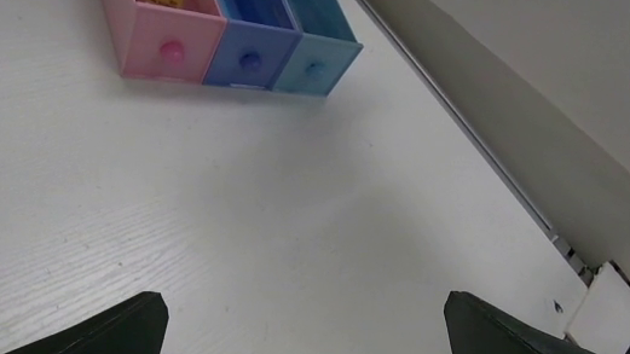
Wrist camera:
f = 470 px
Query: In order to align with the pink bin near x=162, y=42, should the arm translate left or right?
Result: Left.
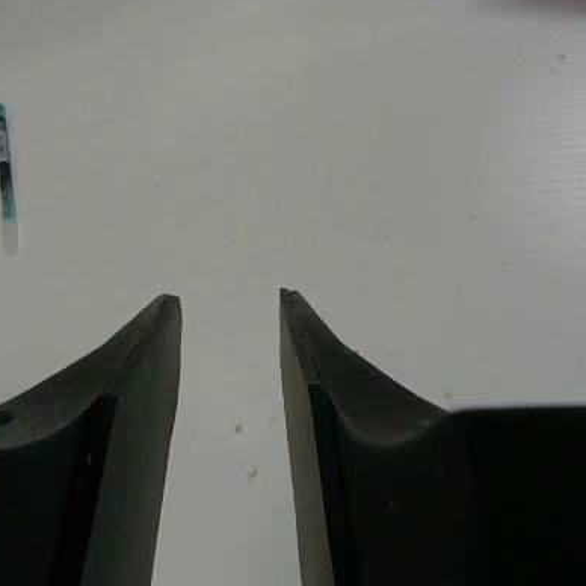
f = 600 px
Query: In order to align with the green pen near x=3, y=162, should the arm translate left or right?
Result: Left.
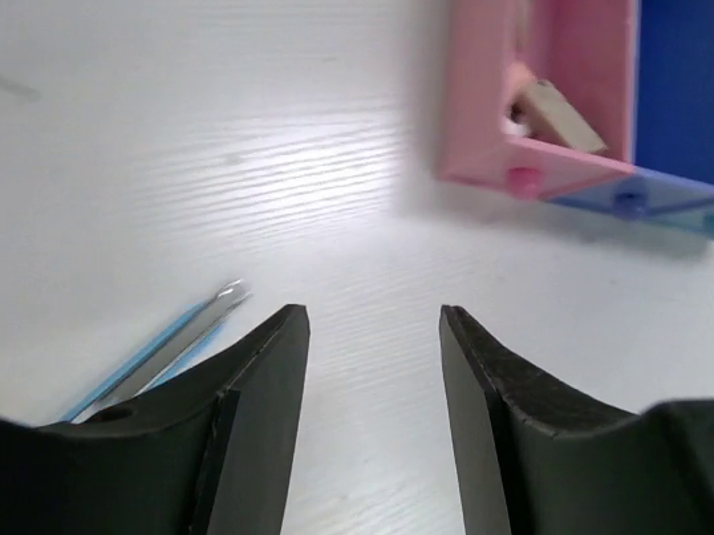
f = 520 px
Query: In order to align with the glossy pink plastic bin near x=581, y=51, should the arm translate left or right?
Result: Right.
